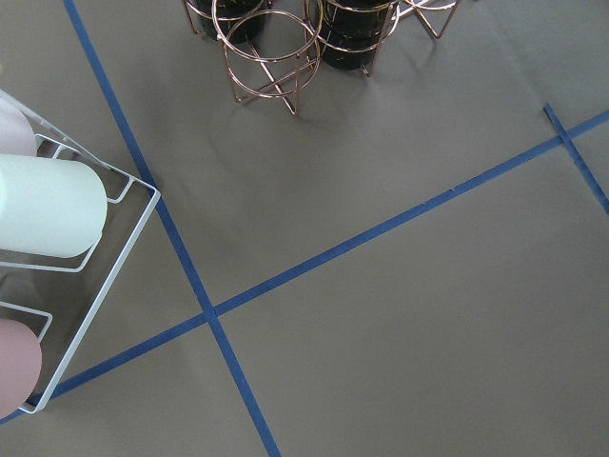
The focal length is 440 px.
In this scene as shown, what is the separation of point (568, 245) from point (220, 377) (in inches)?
14.18

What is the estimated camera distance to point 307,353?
41.2 cm

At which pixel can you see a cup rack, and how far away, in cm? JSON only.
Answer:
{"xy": [99, 301], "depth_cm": 41.2}

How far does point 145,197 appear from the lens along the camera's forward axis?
431mm

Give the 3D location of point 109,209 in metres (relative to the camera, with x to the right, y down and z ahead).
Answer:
(-0.188, -0.020, 0.428)

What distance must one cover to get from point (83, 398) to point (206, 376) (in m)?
0.11

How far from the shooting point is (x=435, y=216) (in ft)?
1.44

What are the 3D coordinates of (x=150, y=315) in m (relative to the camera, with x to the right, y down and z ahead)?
(-0.144, 0.079, 0.413)

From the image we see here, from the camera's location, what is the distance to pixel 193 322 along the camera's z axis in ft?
1.36

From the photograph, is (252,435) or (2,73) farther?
(2,73)

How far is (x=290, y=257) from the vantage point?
0.43 meters

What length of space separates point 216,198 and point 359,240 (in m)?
0.14

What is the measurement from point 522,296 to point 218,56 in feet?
1.27

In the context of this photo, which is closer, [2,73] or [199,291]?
[199,291]

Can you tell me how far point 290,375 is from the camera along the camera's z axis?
408mm

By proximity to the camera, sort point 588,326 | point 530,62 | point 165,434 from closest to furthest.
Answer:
point 165,434, point 588,326, point 530,62

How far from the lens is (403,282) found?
0.43 metres

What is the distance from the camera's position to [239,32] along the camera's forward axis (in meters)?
0.45
